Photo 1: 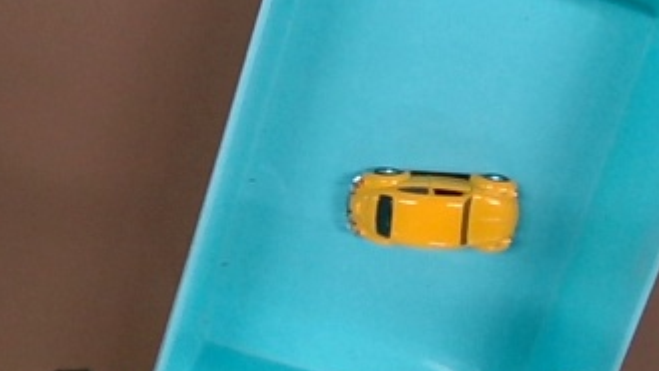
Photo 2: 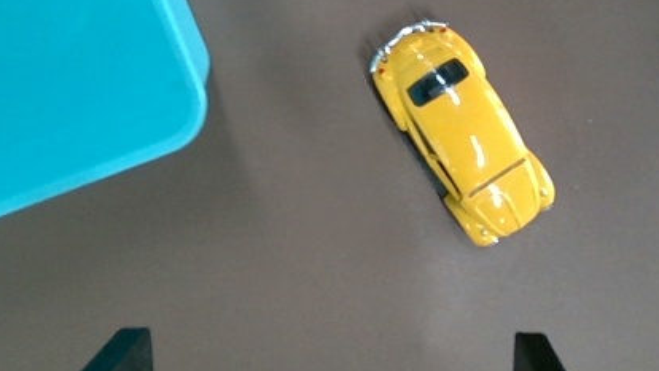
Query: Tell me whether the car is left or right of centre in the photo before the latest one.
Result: Right
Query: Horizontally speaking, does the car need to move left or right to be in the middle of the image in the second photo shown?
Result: Left
